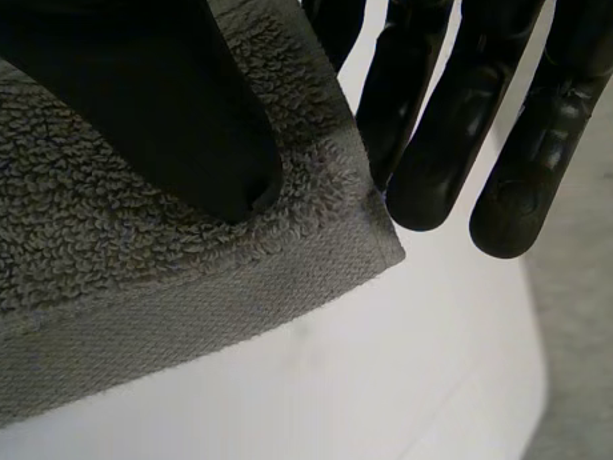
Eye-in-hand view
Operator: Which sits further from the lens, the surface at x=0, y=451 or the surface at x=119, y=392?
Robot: It would be the surface at x=119, y=392.
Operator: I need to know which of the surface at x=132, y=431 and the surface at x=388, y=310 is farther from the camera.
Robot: The surface at x=388, y=310 is further.
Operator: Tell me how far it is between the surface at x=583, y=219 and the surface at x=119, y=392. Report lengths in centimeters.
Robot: Around 50.0 cm, point to point.
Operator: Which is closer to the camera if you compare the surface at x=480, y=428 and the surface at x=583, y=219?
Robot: The nearer one is the surface at x=480, y=428.
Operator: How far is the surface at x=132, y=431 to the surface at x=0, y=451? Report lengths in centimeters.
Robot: I'd say 4.3 cm.
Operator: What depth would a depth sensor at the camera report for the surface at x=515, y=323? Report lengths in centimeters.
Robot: Approximately 52.9 cm.
